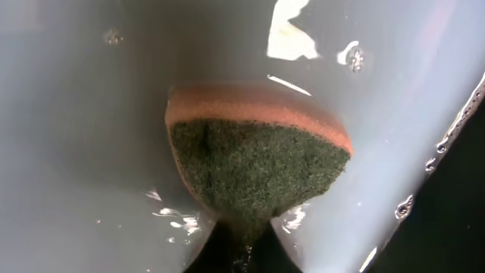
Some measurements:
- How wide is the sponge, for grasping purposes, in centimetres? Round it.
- 5 centimetres.
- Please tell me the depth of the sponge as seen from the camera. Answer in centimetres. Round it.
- 7 centimetres.
